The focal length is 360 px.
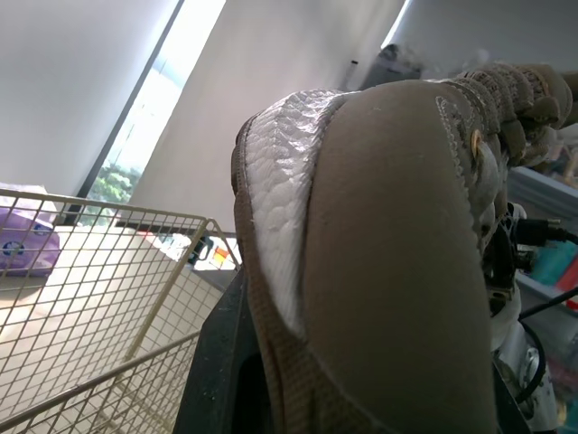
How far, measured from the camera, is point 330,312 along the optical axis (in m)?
0.067

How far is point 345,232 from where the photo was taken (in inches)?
2.82

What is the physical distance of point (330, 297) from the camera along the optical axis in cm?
6.8

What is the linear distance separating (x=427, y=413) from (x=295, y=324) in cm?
2.7

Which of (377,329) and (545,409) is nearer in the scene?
(377,329)

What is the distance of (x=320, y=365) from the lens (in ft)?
0.208

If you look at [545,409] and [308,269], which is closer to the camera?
[308,269]

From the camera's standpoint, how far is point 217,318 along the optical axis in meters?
0.076

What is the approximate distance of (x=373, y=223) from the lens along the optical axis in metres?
0.071

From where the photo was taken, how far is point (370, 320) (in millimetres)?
64

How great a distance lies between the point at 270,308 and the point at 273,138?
35 mm

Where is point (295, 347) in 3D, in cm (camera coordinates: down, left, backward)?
(2.5, -0.1, -6.7)

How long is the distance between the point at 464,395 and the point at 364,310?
0.021 meters

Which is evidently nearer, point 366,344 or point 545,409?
point 366,344

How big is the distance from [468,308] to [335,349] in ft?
0.086

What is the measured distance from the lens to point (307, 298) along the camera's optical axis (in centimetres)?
7.1

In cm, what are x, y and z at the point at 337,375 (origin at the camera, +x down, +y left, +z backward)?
(2.7, -0.8, -6.1)

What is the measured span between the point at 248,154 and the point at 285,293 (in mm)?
30

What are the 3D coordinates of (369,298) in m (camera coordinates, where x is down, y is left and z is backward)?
(0.015, -0.015, -0.065)

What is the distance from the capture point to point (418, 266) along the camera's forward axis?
0.217 ft
